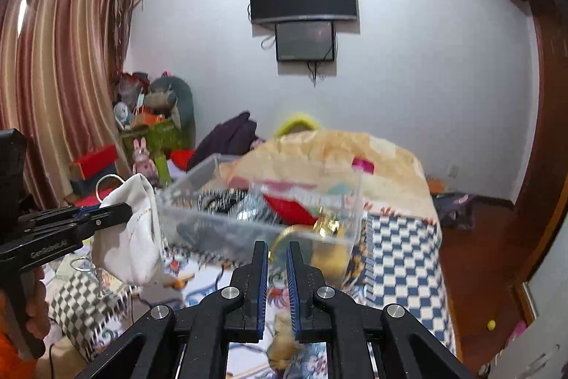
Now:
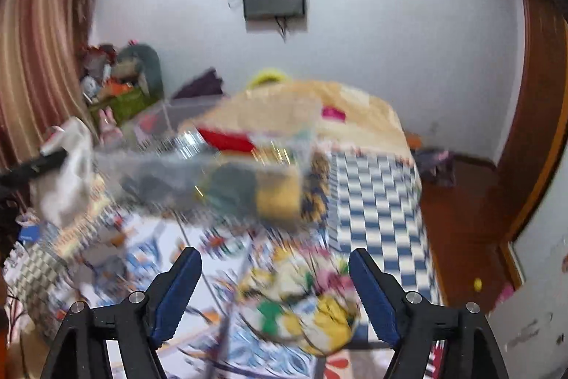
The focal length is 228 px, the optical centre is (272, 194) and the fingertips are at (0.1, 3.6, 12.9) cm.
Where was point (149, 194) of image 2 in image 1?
[206, 244]
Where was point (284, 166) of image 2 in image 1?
[336, 236]
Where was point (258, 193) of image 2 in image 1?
[313, 257]
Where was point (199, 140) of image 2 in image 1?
[256, 201]
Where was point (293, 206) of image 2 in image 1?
[340, 268]
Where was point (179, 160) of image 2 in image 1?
[240, 221]
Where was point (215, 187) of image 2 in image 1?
[276, 249]
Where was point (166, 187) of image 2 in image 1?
[226, 242]
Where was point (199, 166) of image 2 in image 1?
[260, 230]
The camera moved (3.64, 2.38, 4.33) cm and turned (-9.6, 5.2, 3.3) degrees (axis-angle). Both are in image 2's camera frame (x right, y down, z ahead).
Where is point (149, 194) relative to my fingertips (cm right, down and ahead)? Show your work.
Match in image 1: (206, 244)
Lens distortion: too large to triangulate
Estimated depth ≈ 23.2 cm
Right of the camera ≈ -14.1 cm
Down from the camera ≈ 0.1 cm
From the fingertips = (right, down, depth) - fingertips = (-14.1, 0.1, 23.2) - (0.1, 3.6, 12.9) = (-14.2, -3.5, 10.3) cm
Between the fingers? no
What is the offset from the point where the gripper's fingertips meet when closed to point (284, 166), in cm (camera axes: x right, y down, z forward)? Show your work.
Match in image 1: (336, 236)
Lens distortion: too large to triangulate
Estimated depth ≈ 16.0 cm
Right of the camera = (x - centre x) · depth / focal length = (284 - 272) · 16.0 / 228 = 0.8 cm
Down from the camera = (y - centre y) · depth / focal length = (166 - 194) · 16.0 / 228 = -2.0 cm
From the fingertips = (right, down, depth) - fingertips = (0.8, -2.0, 16.0) - (0.1, 3.6, 12.9) = (0.7, -5.6, 3.1) cm
Between the fingers? no
